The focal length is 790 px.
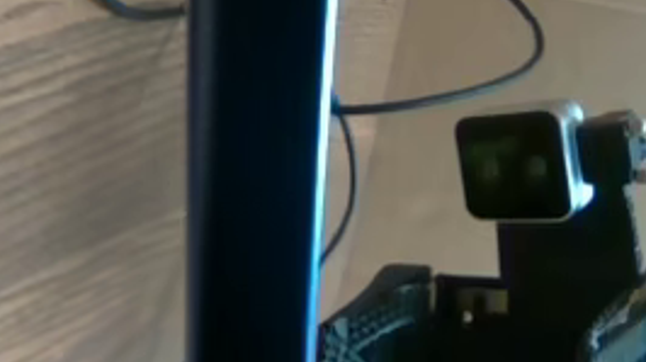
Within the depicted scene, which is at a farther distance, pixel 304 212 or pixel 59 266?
pixel 59 266

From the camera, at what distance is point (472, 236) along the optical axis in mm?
980

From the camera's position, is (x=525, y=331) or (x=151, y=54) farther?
(x=151, y=54)

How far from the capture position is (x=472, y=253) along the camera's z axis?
984 mm

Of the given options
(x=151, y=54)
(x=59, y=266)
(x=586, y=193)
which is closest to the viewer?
(x=586, y=193)

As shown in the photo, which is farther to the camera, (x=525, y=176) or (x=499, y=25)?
(x=499, y=25)

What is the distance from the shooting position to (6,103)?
11.06 inches

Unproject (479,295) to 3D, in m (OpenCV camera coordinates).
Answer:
(0.060, 0.045, 0.325)

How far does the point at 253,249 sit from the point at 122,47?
0.314 m

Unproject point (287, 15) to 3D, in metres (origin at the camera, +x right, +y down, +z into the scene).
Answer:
(-0.002, -0.011, 0.052)

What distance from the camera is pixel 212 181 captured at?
0.055 meters

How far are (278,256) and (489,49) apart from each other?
910 mm

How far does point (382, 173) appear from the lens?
38.96 inches

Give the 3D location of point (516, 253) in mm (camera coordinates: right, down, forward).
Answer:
(72, 27, 312)

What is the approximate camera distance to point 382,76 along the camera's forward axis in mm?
907

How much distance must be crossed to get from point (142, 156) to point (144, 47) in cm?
5.9

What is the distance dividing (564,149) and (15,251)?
0.712ft

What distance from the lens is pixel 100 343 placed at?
411 millimetres

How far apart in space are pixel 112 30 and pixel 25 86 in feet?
0.200

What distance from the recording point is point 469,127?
31.4 centimetres

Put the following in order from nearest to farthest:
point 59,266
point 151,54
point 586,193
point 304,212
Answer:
point 304,212 < point 586,193 < point 59,266 < point 151,54

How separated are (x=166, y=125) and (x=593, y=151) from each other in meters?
0.214

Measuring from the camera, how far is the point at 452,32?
3.078ft
